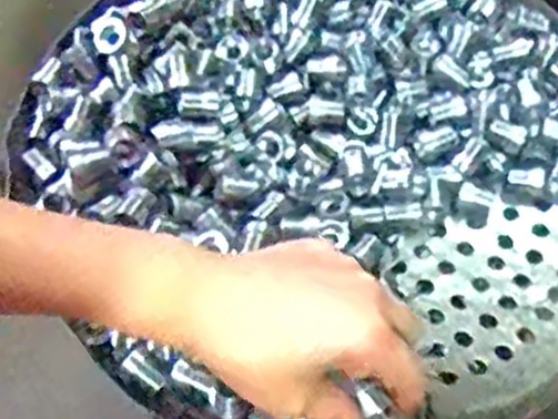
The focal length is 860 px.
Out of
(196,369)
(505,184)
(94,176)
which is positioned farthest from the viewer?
(505,184)

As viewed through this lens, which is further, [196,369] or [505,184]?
[505,184]

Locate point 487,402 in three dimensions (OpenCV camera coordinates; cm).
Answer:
(11.0, 10.1, 45.4)

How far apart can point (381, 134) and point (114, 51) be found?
178 mm

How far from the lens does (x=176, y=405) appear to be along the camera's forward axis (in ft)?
1.472

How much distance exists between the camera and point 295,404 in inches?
15.65

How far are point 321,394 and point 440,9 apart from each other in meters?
0.312

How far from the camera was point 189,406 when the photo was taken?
449 millimetres

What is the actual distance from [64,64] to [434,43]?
24.8 cm

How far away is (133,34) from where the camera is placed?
545 millimetres

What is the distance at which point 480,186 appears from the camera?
54.6 cm

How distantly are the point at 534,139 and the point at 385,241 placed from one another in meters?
0.120

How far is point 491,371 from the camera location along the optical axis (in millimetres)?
475

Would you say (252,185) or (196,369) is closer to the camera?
(196,369)

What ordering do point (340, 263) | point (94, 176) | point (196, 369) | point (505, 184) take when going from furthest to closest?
point (505, 184)
point (94, 176)
point (196, 369)
point (340, 263)

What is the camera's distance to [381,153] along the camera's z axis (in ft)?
1.819

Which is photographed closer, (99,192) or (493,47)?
(99,192)

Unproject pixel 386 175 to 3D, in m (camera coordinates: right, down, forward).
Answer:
(0.068, -0.022, 0.541)

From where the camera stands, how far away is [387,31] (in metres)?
0.578

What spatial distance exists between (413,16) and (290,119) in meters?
0.119

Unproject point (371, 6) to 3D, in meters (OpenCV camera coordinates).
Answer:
(0.064, -0.141, 0.584)

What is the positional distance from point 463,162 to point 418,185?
0.034m

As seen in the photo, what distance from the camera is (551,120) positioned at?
546mm
